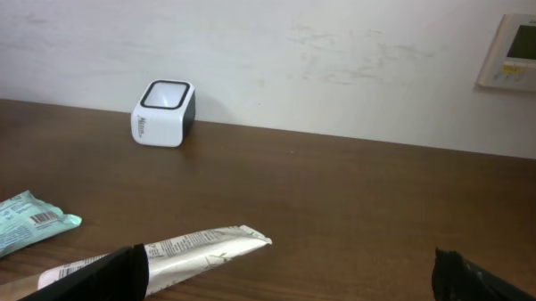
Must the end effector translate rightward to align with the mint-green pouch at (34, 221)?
Nope.
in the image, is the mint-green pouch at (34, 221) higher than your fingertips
Yep.
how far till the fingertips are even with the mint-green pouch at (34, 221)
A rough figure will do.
Still 0.17 meters.
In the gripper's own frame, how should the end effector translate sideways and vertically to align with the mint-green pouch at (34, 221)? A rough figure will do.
It's 0.26 meters to the left and 0.11 meters down in the gripper's frame.
